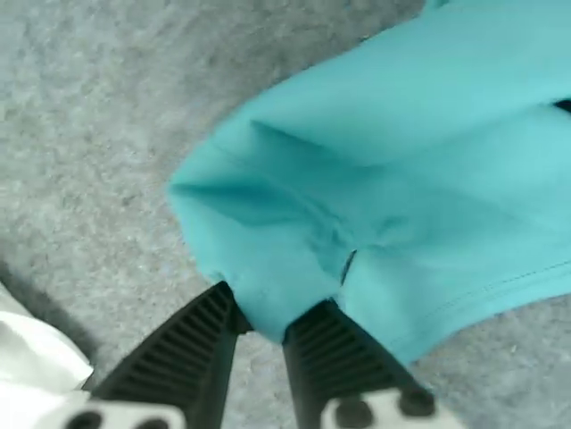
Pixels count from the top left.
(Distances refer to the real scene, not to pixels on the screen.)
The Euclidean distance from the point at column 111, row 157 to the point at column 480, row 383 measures 22cm.
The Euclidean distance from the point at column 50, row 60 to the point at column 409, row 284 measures 19cm.
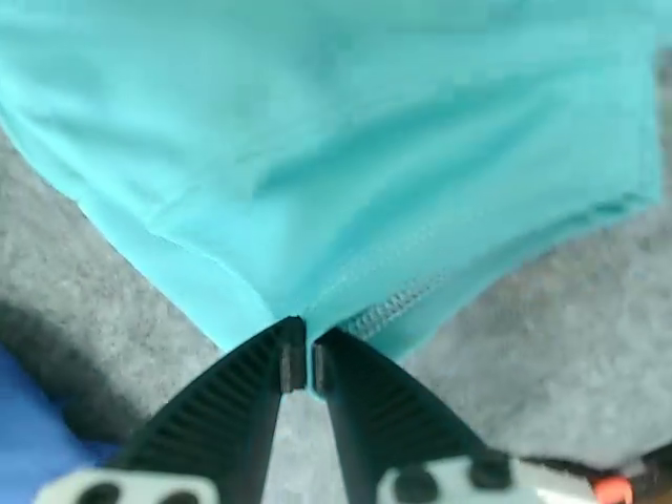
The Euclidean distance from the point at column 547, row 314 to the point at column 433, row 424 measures 12cm.
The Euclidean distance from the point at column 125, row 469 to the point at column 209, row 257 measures 8cm.
